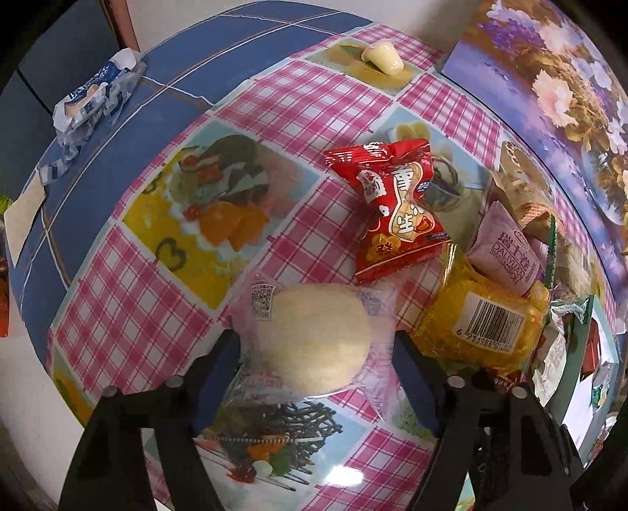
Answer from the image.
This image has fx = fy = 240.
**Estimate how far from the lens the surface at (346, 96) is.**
18.3 cm

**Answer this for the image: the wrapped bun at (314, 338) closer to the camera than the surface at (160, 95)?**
Yep

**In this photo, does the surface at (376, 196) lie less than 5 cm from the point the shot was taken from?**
Nope

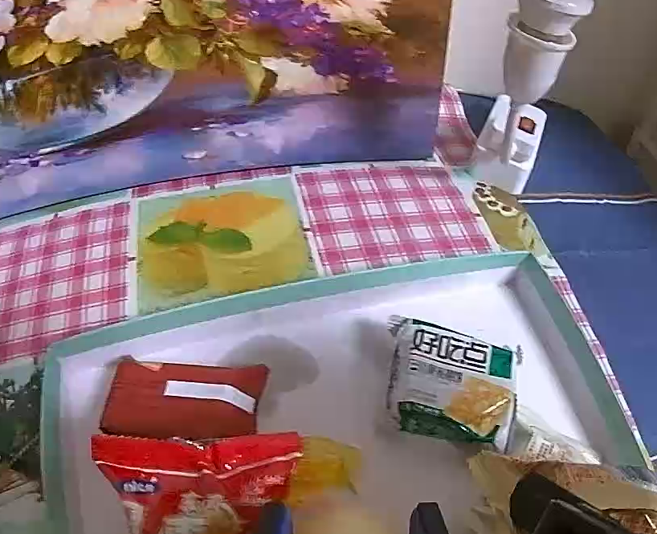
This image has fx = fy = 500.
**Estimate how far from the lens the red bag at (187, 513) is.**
12.5 cm

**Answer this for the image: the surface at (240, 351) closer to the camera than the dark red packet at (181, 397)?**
Nope

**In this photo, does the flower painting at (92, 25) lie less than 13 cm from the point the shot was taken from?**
Nope

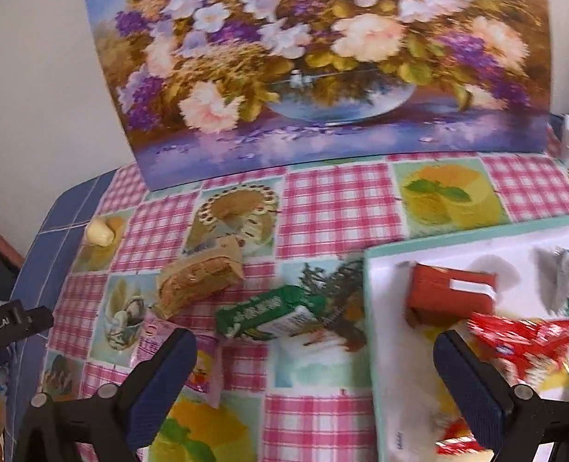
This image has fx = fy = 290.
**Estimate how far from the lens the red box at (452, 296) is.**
17.7 cm

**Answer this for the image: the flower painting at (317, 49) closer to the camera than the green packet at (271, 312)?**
Nope

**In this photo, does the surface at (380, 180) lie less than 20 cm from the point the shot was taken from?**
Nope

